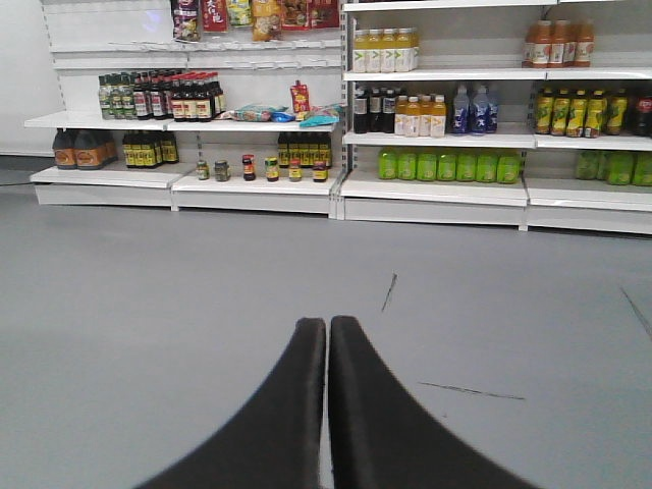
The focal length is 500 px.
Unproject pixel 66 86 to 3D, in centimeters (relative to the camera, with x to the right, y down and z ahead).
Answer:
(-156.4, -87.7, 311.1)

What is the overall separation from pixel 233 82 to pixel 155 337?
58.34 inches

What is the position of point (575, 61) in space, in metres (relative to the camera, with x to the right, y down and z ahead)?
(1.039, -0.691, 2.086)

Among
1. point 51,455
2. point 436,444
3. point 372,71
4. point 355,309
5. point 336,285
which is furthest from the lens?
point 372,71

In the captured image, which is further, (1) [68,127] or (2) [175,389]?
(1) [68,127]

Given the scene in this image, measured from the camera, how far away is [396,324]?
1.646 m

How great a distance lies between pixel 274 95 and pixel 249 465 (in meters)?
2.714

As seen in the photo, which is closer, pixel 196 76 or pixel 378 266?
pixel 378 266

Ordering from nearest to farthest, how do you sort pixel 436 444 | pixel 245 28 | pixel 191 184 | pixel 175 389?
pixel 436 444 → pixel 175 389 → pixel 245 28 → pixel 191 184

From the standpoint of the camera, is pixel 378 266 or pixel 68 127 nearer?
pixel 378 266

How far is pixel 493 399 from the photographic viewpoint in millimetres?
1325

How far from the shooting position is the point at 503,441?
120.3 cm

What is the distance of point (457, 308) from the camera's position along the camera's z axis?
1.728 m

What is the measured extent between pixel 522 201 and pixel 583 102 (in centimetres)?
46.9

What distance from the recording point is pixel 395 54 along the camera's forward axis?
2.183 meters

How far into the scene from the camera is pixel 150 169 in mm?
3012

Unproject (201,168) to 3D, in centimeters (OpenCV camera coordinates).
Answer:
(-67.6, -33.7, 280.7)

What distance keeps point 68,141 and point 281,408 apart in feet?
10.690

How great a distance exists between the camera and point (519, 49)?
7.428 ft

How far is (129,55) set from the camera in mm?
2925

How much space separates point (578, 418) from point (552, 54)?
4.830 ft

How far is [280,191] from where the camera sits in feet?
8.244

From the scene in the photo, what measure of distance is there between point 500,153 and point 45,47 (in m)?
2.628
